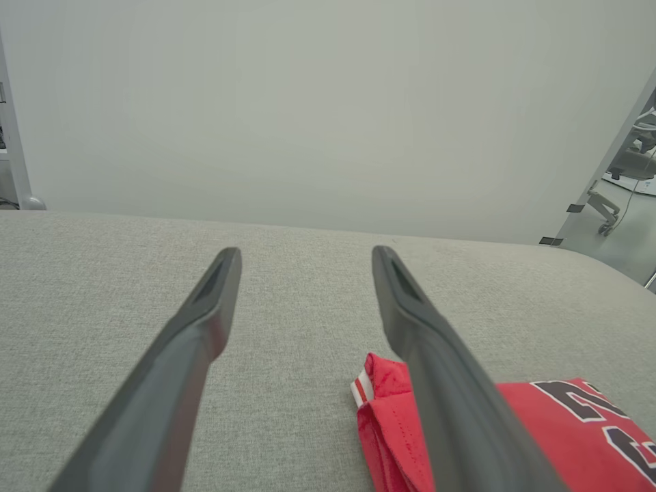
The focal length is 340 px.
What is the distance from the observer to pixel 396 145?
66.3cm

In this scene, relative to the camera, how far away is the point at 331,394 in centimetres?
24.4

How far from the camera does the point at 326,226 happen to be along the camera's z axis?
0.733 m

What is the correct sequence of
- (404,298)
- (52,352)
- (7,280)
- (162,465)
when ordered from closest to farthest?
(162,465) < (404,298) < (52,352) < (7,280)

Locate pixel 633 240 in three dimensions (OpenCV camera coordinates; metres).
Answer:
(1.733, -0.034, 2.011)

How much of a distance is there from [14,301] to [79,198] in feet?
1.503

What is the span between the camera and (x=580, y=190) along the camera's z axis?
80.2 cm

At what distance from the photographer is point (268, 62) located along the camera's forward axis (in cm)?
54.3

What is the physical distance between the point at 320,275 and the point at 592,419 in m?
0.243

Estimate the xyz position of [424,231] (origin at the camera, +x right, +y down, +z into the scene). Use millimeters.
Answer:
(218, -35, 786)

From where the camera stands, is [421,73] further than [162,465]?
Yes

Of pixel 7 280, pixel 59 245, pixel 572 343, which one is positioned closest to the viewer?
pixel 7 280

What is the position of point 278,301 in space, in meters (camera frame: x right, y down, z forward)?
(-0.047, 0.052, 0.314)

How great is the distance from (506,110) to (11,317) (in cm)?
79.7

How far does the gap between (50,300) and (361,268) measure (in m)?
0.307

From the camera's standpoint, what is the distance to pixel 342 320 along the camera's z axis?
311 mm

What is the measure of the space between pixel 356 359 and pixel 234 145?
478 millimetres

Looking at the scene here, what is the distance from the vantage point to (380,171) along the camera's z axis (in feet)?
2.257

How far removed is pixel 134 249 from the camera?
33.5 cm

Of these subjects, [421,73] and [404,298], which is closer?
[404,298]

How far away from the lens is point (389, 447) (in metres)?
0.190

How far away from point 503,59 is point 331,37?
31.6 centimetres

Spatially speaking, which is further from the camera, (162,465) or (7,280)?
(7,280)
